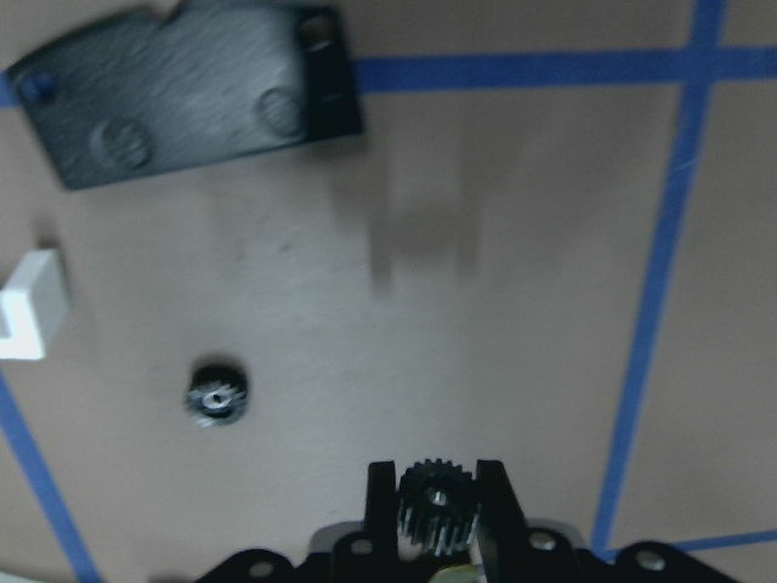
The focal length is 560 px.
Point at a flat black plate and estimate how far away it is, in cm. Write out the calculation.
Location: (182, 103)
Edges: (26, 115), (347, 51)
Size in the image = sqrt((347 - 26)**2 + (115 - 51)**2) = 327 px
Actual size ~ 8.7 cm
Distance = focal length * actual size / size in the image = 560 * 8.7 / 327 = 14.9 cm
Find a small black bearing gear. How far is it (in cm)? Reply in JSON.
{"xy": [436, 501], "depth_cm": 13.4}
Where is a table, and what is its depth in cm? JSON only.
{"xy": [486, 328], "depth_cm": 21.1}
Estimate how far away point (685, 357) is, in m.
0.229
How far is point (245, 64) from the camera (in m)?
0.148
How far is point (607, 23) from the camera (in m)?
0.163
